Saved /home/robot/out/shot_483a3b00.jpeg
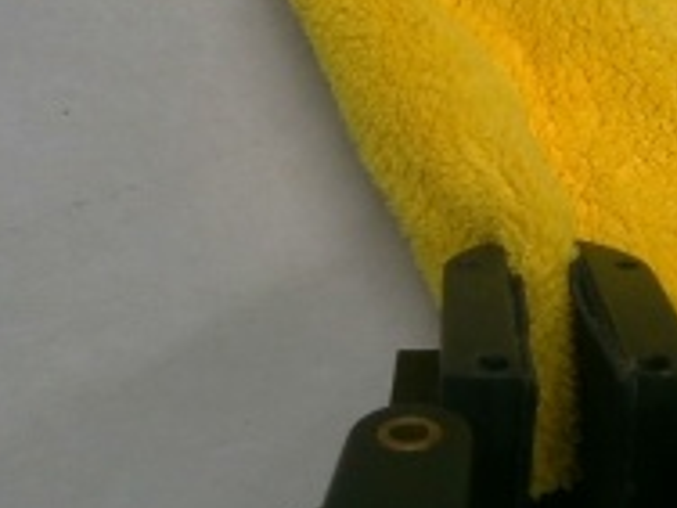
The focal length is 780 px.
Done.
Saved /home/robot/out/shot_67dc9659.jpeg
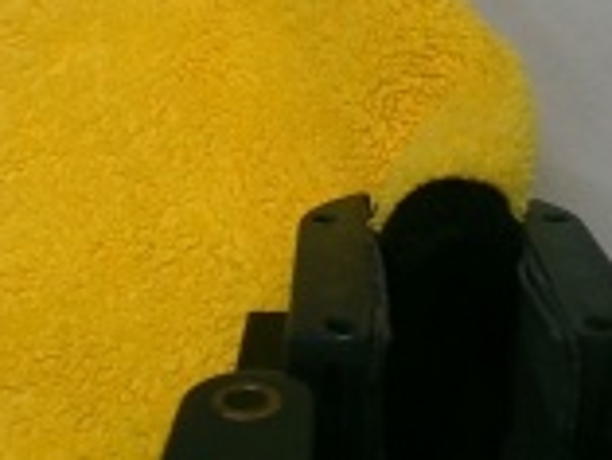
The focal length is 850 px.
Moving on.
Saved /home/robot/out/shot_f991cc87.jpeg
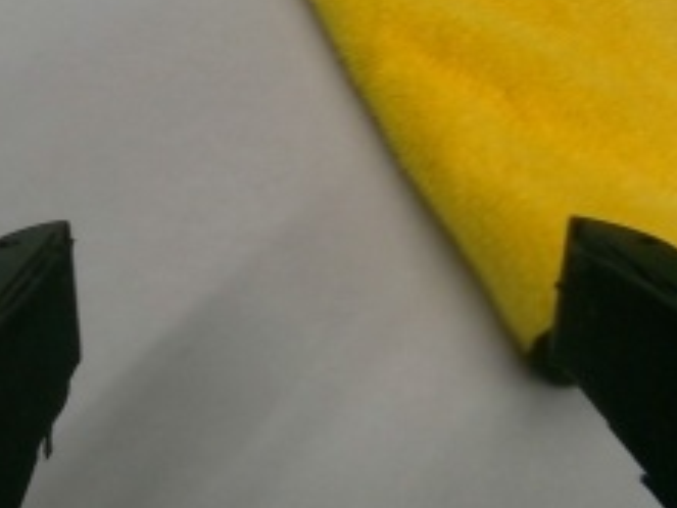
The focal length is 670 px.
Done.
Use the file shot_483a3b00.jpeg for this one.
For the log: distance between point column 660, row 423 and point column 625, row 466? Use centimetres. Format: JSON {"value_cm": 0.6}
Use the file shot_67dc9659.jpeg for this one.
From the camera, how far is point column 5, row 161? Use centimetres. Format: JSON {"value_cm": 13.4}
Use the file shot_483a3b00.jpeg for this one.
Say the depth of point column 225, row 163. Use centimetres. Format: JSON {"value_cm": 12.7}
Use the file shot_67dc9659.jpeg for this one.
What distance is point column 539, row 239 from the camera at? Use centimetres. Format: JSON {"value_cm": 8.5}
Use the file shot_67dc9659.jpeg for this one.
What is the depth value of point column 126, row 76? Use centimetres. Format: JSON {"value_cm": 14.0}
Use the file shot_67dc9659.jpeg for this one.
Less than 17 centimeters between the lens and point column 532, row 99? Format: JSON {"value": true}
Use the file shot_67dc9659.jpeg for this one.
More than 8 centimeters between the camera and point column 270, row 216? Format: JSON {"value": true}
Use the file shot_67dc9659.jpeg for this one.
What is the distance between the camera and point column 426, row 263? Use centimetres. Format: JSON {"value_cm": 8.4}
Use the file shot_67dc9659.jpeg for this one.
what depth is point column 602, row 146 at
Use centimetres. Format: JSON {"value_cm": 12.1}
